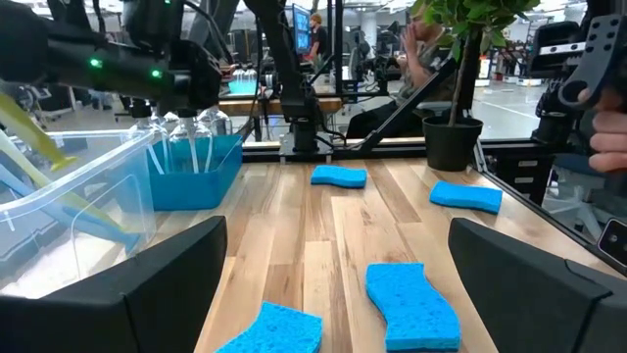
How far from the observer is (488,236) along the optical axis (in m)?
0.089

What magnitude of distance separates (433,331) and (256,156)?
603mm

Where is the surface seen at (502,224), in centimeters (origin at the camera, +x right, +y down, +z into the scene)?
(28.0, 6.7, 47.3)

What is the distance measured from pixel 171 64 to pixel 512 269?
0.412 m

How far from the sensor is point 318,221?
1.636ft

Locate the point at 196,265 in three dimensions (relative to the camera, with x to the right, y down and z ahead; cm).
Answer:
(-3.1, 2.3, 8.4)

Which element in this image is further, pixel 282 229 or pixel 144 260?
pixel 282 229

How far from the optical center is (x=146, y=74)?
35.9 cm

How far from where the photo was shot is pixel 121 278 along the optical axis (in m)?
0.064

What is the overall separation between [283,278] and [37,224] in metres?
0.235

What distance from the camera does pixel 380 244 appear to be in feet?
1.418

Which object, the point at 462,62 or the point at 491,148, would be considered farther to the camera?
the point at 491,148

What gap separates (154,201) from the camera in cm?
53.8

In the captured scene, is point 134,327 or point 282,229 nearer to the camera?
point 134,327

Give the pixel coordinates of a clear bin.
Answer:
(69,210)

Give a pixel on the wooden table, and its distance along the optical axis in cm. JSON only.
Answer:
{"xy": [295, 226], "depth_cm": 48.7}

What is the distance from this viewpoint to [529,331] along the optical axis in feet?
0.240

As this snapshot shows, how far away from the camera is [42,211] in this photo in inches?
10.01

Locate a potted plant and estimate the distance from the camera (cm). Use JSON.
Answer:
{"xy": [453, 144], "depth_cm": 66.4}

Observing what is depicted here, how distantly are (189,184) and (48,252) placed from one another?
262mm
